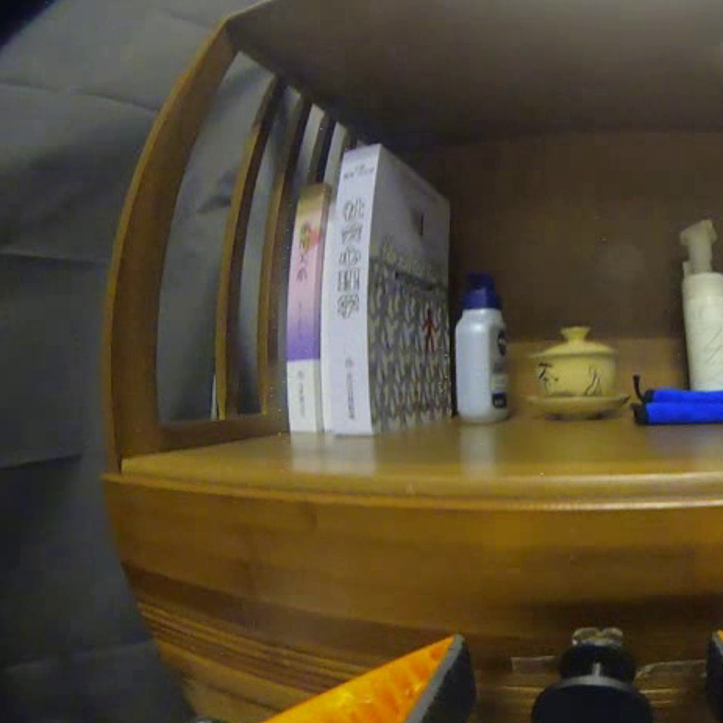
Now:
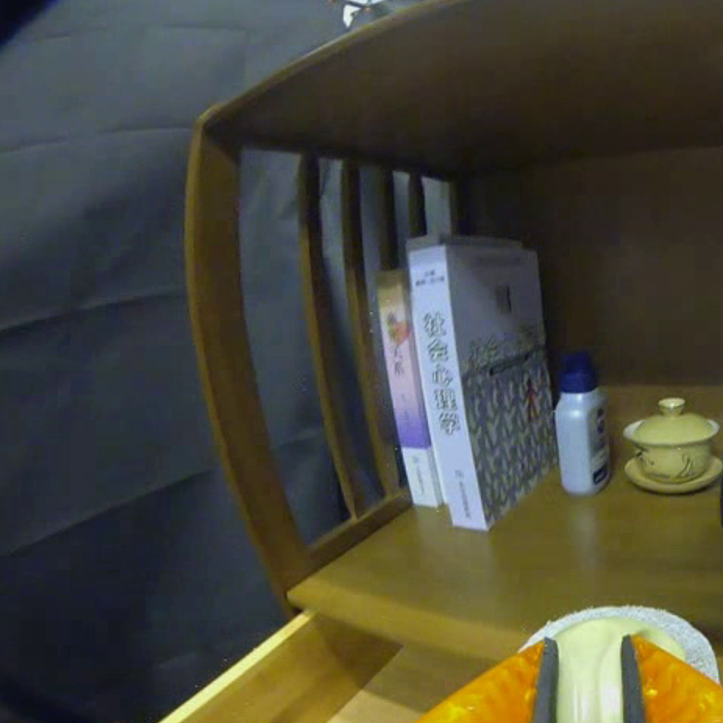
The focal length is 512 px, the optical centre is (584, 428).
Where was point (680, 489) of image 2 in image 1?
[585, 409]
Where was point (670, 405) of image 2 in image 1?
[574, 333]
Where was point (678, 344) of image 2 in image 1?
[585, 305]
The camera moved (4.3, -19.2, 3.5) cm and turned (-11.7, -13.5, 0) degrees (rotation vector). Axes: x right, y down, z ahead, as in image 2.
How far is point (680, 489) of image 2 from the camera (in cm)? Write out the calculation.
Match in image 1: (585, 409)
Lens distortion: too large to triangulate
Estimated depth ~ 42.9 cm
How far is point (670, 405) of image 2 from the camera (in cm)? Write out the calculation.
Match in image 1: (574, 333)
Lens distortion: too large to triangulate
Estimated depth ~ 44.2 cm
